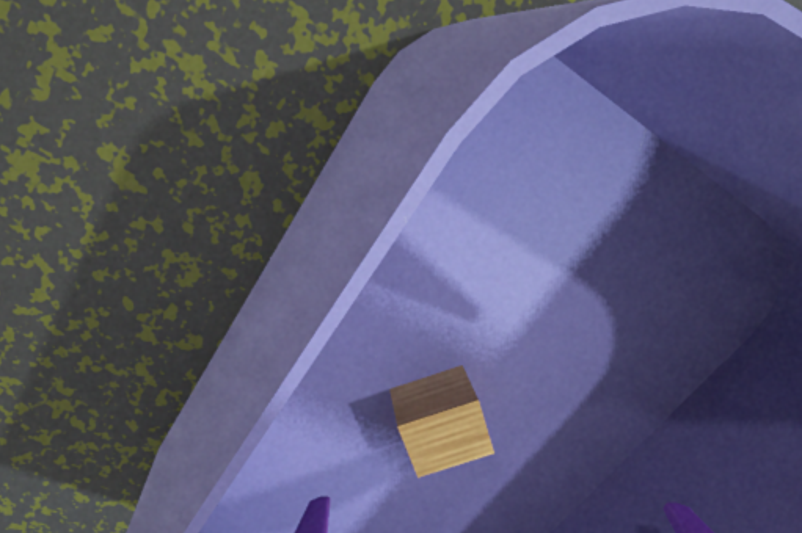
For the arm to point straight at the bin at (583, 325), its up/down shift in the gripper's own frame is 2.2 centimetres up.
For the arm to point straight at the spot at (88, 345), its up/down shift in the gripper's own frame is 2.1 centimetres up.
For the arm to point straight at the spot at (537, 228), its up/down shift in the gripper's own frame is 5.8 centimetres up.
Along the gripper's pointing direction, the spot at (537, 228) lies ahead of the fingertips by 5.3 centimetres.
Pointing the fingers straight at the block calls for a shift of 1.2 centimetres to the left and 0.2 centimetres up.
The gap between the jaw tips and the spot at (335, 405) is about 6.3 centimetres.
